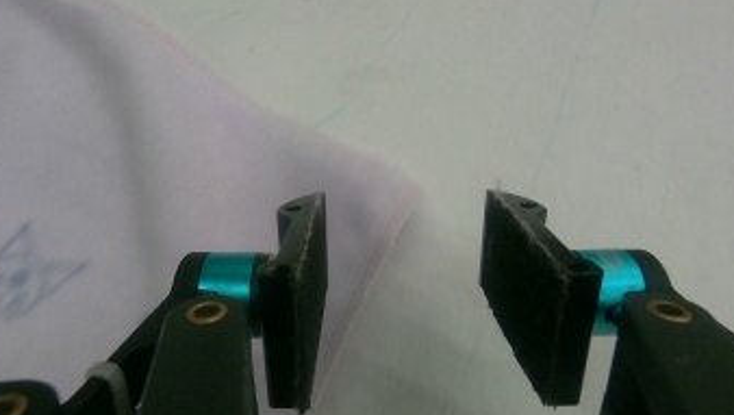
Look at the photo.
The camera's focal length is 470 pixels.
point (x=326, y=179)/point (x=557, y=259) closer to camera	Point (x=557, y=259).
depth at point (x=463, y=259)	14 centimeters.
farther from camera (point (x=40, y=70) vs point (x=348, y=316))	Point (x=40, y=70).
